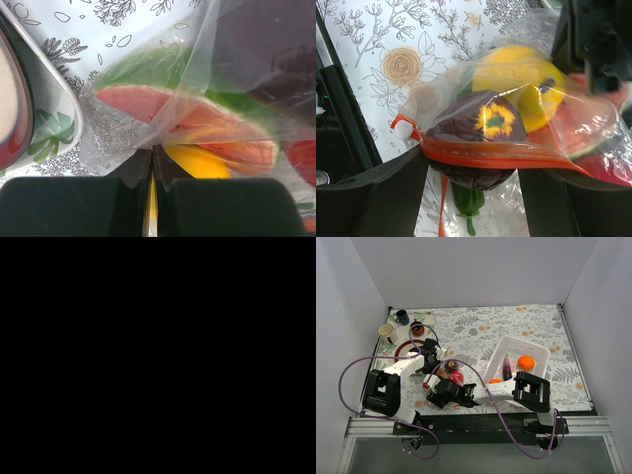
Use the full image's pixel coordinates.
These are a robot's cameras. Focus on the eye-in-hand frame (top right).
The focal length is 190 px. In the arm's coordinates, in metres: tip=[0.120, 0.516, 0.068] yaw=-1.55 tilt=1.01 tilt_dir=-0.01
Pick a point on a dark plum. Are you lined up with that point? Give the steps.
Dark plum: pixel (474, 123)
Where the gripper would land if lowered vertically: (472, 145)
Error right in the picture: about -0.001 m
Error up in the picture: about 0.013 m
Picture right, in the arm's axes = (cos(yaw), sin(yaw)) = (cos(-1.55), sin(-1.55)) = (0.021, -1.000)
Picture up, in the arm's axes = (-sin(yaw), cos(yaw)) = (1.000, 0.021)
Move = error right * picture right + error up * picture up = -0.001 * (0.021, -1.000) + 0.013 * (1.000, 0.021) = (0.013, 0.001) m
Target = tip + move = (0.120, 0.516) + (0.013, 0.001) = (0.133, 0.517) m
Distance to move = sqrt(0.013^2 + 0.001^2) = 0.013 m
Lined up (within 0.02 m)? 0.013 < 0.02, so yes
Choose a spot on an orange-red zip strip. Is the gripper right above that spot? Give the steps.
Orange-red zip strip: pixel (498, 155)
Where the gripper would land if lowered vertically: (472, 145)
Error right in the picture: about 0.011 m
Error up in the picture: about -0.005 m
Picture right, in the arm's axes = (cos(yaw), sin(yaw)) = (cos(-1.55), sin(-1.55)) = (0.021, -1.000)
Picture up, in the arm's axes = (-sin(yaw), cos(yaw)) = (1.000, 0.021)
Move = error right * picture right + error up * picture up = 0.011 * (0.021, -1.000) + (-0.005) * (1.000, 0.021) = (-0.005, -0.011) m
Target = tip + move = (0.120, 0.516) + (-0.005, -0.011) = (0.115, 0.505) m
Distance to move = sqrt((-0.005)^2 + (-0.011)^2) = 0.012 m
Lined up (within 0.02 m)? 0.012 < 0.02, so yes
